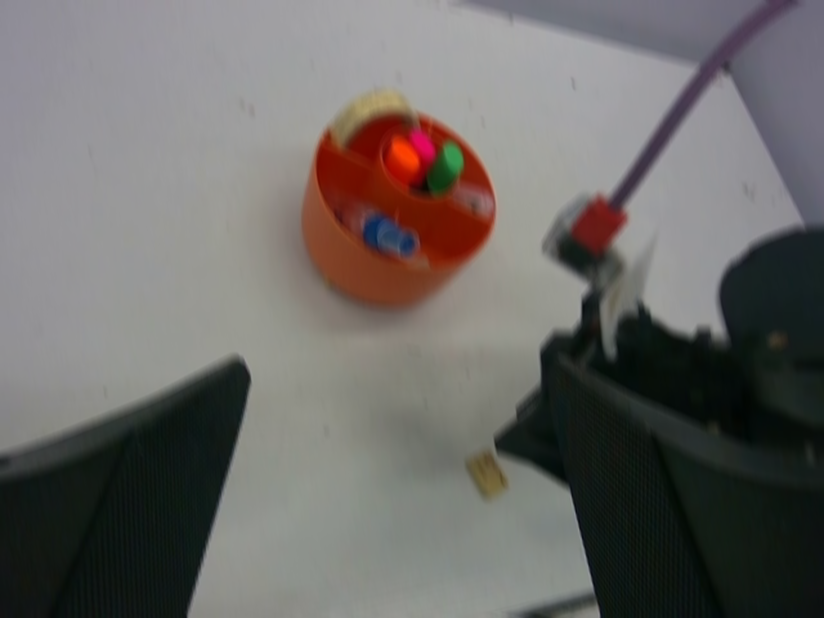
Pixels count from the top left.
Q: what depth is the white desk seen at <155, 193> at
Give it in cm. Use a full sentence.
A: The white desk seen at <155, 193> lies at roughly 40.9 centimeters from the camera.
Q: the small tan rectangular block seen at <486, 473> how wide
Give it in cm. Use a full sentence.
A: To fit around the small tan rectangular block seen at <486, 473>, the fingers should spread 2.5 centimeters.
